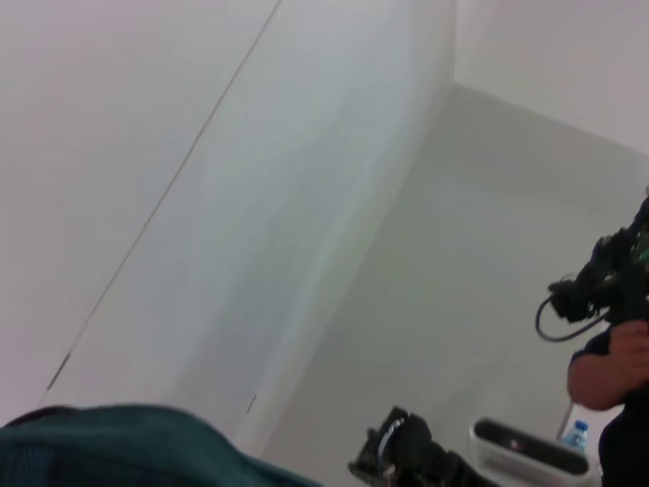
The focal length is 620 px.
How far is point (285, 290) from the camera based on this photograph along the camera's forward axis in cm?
115.5

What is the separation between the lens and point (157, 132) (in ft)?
2.015

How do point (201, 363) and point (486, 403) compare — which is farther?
point (486, 403)

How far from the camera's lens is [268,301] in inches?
43.40

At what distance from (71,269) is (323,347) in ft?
3.284

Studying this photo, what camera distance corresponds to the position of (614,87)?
1.532 meters

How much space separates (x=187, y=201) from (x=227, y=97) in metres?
0.127

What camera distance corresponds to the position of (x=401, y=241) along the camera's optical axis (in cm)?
160.1

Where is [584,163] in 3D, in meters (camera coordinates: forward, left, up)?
(1.647, -0.703, 0.218)

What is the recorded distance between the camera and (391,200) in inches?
62.32

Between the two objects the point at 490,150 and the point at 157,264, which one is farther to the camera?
the point at 490,150

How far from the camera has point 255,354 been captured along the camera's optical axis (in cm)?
115.9

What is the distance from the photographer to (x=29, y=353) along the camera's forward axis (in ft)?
1.944

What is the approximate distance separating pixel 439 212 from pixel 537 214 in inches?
9.90

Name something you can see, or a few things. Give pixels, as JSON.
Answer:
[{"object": "person", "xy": [618, 355]}]

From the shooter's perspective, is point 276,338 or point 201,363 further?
point 276,338

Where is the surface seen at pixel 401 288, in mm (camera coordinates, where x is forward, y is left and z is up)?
(1567, -210, -107)

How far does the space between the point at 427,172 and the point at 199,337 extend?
93.3 cm
